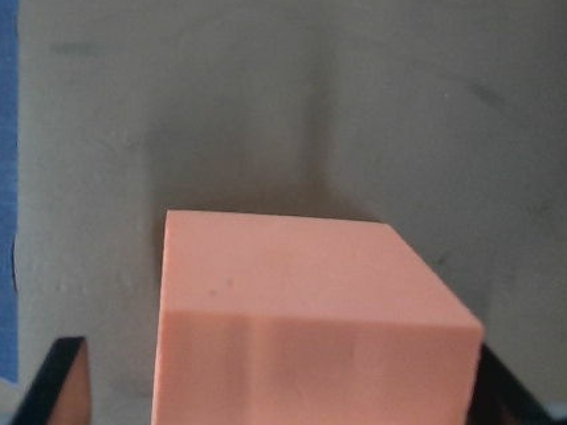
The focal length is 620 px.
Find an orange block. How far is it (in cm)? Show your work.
Pixel: (309, 330)
Edge pixels: (159, 327), (479, 347)
Size in the image = √((479 - 159)² + (347 - 327)²) = 321 px
Physical size ≈ 6.1 cm
Distance from the camera = focal length × physical size / size in the image = 620 × 6.1 / 321 = 11.8 cm
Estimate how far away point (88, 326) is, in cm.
17.8
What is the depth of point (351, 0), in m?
0.16
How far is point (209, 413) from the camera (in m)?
0.12
